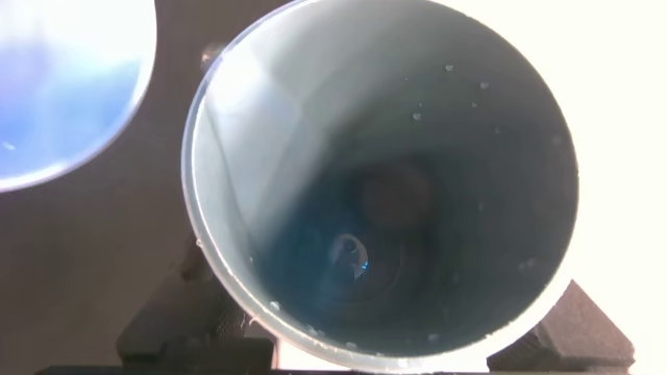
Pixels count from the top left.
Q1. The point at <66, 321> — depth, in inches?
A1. 7.6 inches

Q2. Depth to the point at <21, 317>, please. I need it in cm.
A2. 18.0 centimetres

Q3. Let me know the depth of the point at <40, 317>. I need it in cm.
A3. 18.5 centimetres

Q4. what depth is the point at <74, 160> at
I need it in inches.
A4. 3.3 inches

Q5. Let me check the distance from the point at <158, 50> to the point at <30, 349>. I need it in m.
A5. 0.186 metres

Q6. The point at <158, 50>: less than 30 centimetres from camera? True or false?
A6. True

